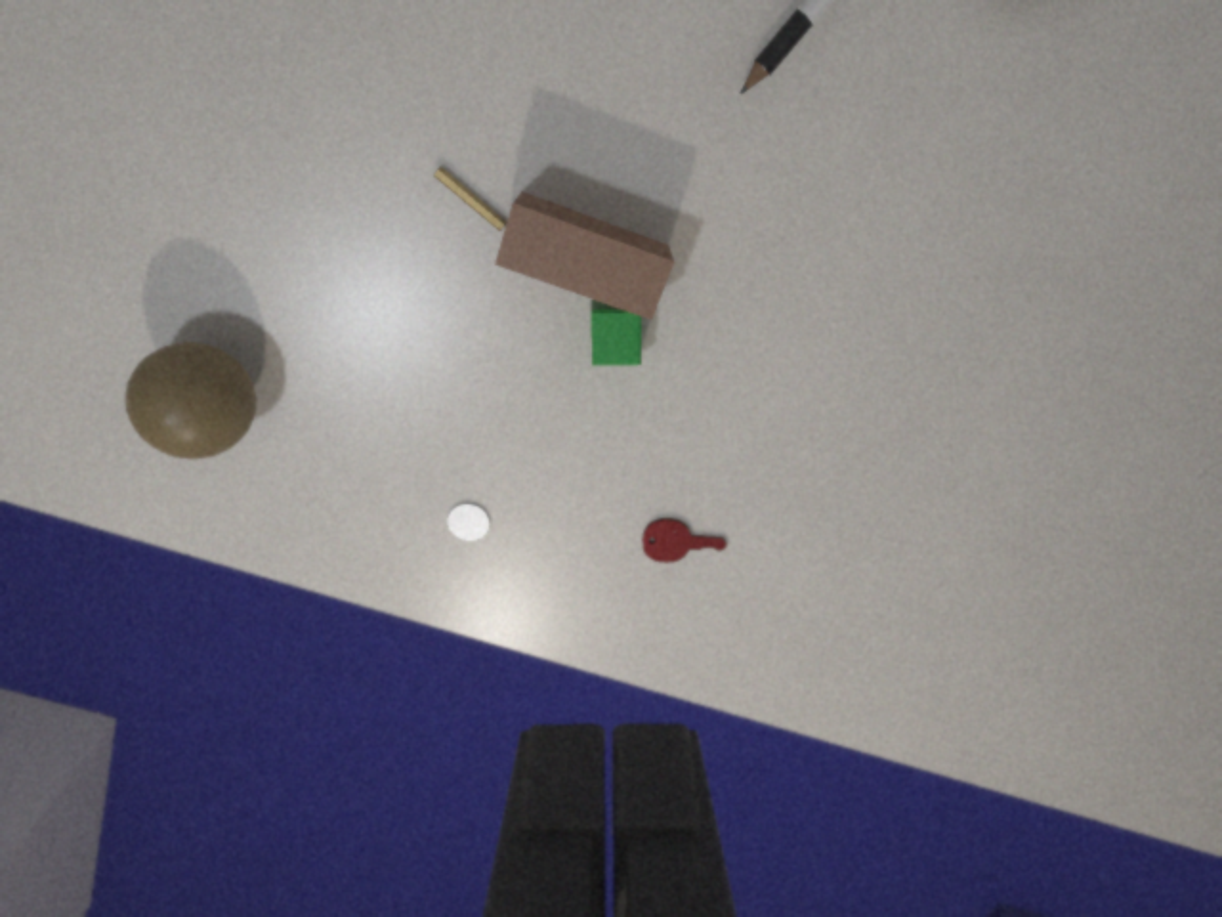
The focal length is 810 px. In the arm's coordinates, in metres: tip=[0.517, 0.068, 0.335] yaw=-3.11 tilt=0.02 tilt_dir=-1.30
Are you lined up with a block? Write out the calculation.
Block: pixel (585, 255)
Going straight down, the gripper lands at: (610, 282)
Offset right in the picture ≈ -0.012 m
Offset up in the picture ≈ 0.012 m
Picture right, in the arm's axes = (cos(yaw), sin(yaw)) = (cos(-3.11), sin(-3.11)) = (-1.000, -0.032)
Picture up, in the arm's axes = (-sin(yaw), cos(yaw)) = (0.032, -1.000)
Move = offset right × picture right + offset up × picture up = -0.012 × (-1.000, -0.032) + 0.012 × (0.032, -1.000) = (0.012, -0.012) m
Target = tip + move = (0.517, 0.068) + (0.012, -0.012) = (0.529, 0.056) m
Length of the move = √(0.012² + (-0.012)²) = 0.017 m
Lined up (within 0.02 m)? 0.017 < 0.02, so yes
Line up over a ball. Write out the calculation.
Ball: pixel (189, 400)
Going straight down, the gripper lands at: (610, 282)
Offset right in the picture ≈ -0.192 m
Offset up in the picture ≈ -0.051 m
Picture right, in the arm's axes = (cos(yaw), sin(yaw)) = (cos(-3.11), sin(-3.11)) = (-1.000, -0.032)
Picture up, in the arm's axes = (-sin(yaw), cos(yaw)) = (0.032, -1.000)
Move = offset right × picture right + offset up × picture up = -0.192 × (-1.000, -0.032) + (-0.051) × (0.032, -1.000) = (0.190, 0.057) m
Target = tip + move = (0.517, 0.068) + (0.190, 0.057) = (0.707, 0.125) m
Length of the move = √(0.190² + 0.057²) = 0.198 m
Lined up before the move (within 0.02 m)? 0.198 ≥ 0.02, so no
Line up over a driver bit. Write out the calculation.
Driver bit: pixel (470, 197)
Going straight down, the gripper lands at: (610, 282)
Offset right in the picture ≈ -0.065 m
Offset up in the picture ≈ 0.032 m
Picture right, in the arm's axes = (cos(yaw), sin(yaw)) = (cos(-3.11), sin(-3.11)) = (-1.000, -0.032)
Picture up, in the arm's axes = (-sin(yaw), cos(yaw)) = (0.032, -1.000)
Move = offset right × picture right + offset up × picture up = -0.065 × (-1.000, -0.032) + 0.032 × (0.032, -1.000) = (0.066, -0.030) m
Target = tip + move = (0.517, 0.068) + (0.066, -0.030) = (0.583, 0.038) m
Length of the move = √(0.066² + (-0.030)²) = 0.072 m
Lined up before the move (within 0.02 m)? 0.072 ≥ 0.02, so no
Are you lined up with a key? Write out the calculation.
Key: pixel (674, 541)
Going straight down, the gripper lands at: (610, 282)
Offset right in the picture ≈ 0.036 m
Offset up in the picture ≈ -0.155 m
Picture right, in the arm's axes = (cos(yaw), sin(yaw)) = (cos(-3.11), sin(-3.11)) = (-1.000, -0.032)
Picture up, in the arm's axes = (-sin(yaw), cos(yaw)) = (0.032, -1.000)
Move = offset right × picture right + offset up × picture up = 0.036 × (-1.000, -0.032) + (-0.155) × (0.032, -1.000) = (-0.041, 0.154) m
Target = tip + move = (0.517, 0.068) + (-0.041, 0.154) = (0.476, 0.222) m
Length of the move = √((-0.041)² + 0.154²) = 0.159 m
Lined up (within 0.02 m)? 0.159 ≥ 0.02, so no
